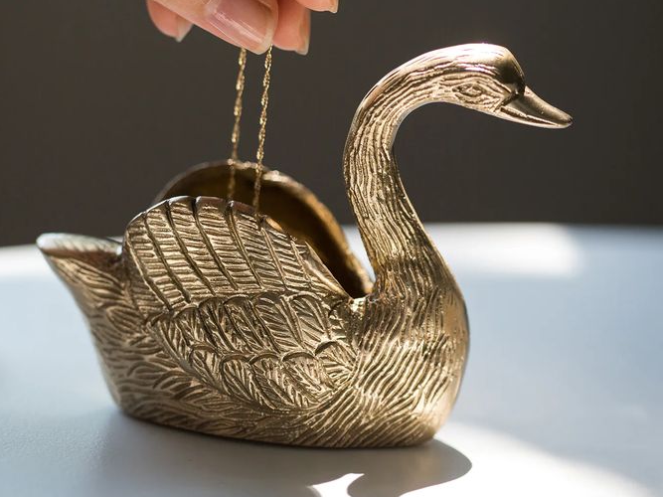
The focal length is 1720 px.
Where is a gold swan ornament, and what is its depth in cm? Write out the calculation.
Position in the image: (296, 286)
Opposite edges: (113, 394), (567, 123)
Size in pixels = sqrt((567 - 113)^2 + (394 - 123)^2) = 529 px
Real size: about 12.6 cm
Distance from the camera = focal length * real size / size in pixels = 1720 * 12.6 / 529 = 41.0 cm
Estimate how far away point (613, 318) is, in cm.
49.0
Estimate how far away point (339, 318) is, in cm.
40.7
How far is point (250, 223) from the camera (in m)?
0.405
